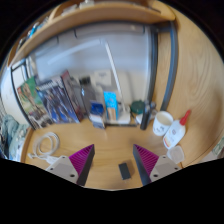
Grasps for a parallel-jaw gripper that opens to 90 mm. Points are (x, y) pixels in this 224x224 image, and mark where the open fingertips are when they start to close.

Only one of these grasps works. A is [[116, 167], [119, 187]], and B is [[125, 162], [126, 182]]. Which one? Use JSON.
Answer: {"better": "B", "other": "slips"}

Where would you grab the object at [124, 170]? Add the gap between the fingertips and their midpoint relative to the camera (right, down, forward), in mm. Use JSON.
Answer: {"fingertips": [[117, 174], [130, 170]], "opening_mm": 53, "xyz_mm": [45, 228, 268]}

